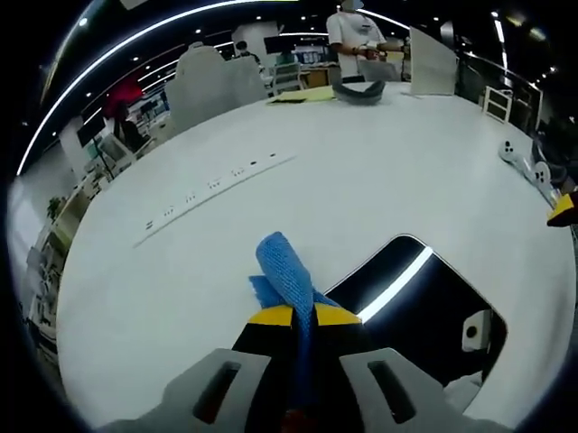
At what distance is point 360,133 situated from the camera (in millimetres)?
319

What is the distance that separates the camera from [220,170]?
0.973 feet

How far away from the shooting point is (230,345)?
0.116 m

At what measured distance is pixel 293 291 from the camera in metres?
0.106

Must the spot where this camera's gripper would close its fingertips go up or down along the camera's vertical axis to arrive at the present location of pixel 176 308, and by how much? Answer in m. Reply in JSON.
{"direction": "down", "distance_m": 0.032}

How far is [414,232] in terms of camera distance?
0.527ft

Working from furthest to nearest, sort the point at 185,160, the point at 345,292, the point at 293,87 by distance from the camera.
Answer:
the point at 293,87 > the point at 185,160 > the point at 345,292

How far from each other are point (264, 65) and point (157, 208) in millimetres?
3801

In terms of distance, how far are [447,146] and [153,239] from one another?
52.3cm

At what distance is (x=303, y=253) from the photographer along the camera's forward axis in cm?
16.5

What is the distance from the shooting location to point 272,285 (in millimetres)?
117

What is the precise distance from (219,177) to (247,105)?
0.596 m

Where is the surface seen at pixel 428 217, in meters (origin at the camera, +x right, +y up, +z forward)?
(0.136, 0.004, 0.169)

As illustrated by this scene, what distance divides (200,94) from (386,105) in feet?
2.406

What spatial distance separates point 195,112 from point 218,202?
2.223 ft

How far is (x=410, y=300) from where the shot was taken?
11.5 centimetres

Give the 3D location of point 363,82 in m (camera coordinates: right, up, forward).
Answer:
(0.384, 0.837, 0.882)

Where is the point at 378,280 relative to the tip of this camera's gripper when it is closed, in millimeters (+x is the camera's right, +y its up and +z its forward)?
(63, 6, 8)

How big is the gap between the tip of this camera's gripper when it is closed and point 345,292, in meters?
0.037

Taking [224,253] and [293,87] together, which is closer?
[224,253]

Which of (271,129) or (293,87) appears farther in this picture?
(293,87)

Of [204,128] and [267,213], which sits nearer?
[267,213]

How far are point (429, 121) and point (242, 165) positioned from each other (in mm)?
474

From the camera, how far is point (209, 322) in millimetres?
130

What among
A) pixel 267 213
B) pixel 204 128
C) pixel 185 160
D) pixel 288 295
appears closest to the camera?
pixel 288 295

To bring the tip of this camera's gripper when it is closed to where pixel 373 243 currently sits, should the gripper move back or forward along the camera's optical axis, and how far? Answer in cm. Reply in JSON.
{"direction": "forward", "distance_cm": 3.7}

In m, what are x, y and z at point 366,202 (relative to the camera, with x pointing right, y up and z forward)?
(0.072, 0.020, 0.197)
